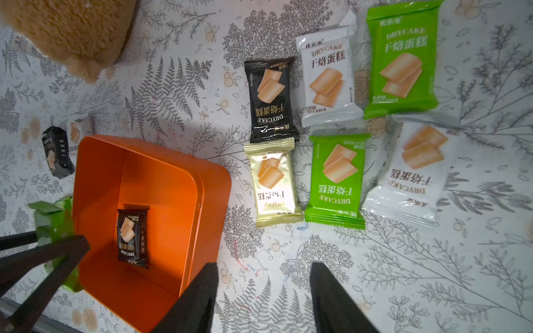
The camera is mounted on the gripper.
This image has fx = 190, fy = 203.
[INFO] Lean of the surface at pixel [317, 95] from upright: 89 deg
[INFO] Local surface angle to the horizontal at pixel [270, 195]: 7 deg
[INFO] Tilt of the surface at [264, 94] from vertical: 86 deg
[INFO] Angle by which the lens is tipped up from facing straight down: 19 deg
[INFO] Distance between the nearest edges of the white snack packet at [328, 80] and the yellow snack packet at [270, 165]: 1.5 cm
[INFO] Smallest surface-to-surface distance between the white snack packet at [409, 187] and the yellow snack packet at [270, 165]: 5.5 cm
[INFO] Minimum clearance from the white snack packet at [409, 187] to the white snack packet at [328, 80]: 2.3 cm
